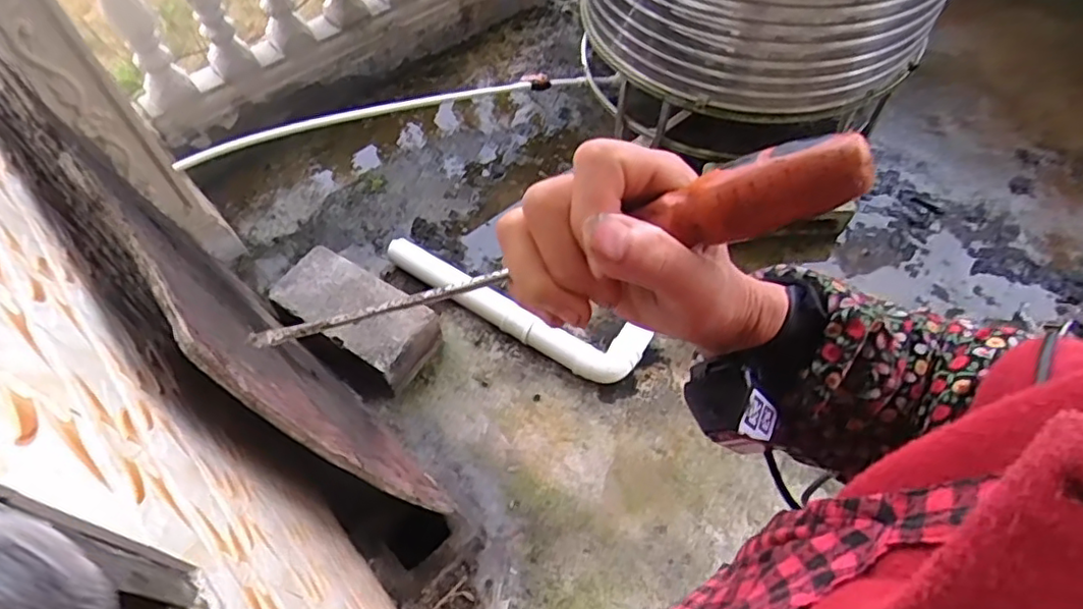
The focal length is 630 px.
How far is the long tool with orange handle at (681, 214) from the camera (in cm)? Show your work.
Opposite edges: (270, 345), (856, 134)
Actual span ~ 26.5 cm
Span in pixels = sqrt((856 - 270)**2 + (345 - 134)**2) = 623 px
Depth = focal length * actual span / span in pixels = 630 * 26.5 / 623 = 26.8 cm
